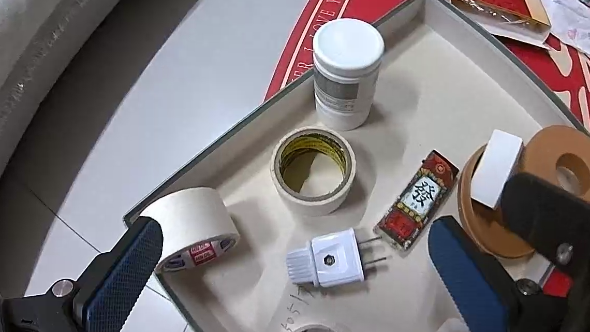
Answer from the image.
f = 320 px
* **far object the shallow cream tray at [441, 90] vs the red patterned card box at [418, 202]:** the shallow cream tray
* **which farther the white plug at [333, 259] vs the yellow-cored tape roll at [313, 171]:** the yellow-cored tape roll
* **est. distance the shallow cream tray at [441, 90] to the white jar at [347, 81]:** 11 centimetres
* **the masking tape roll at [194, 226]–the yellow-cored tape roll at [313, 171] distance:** 9 centimetres
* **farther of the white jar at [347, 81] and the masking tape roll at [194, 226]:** the white jar
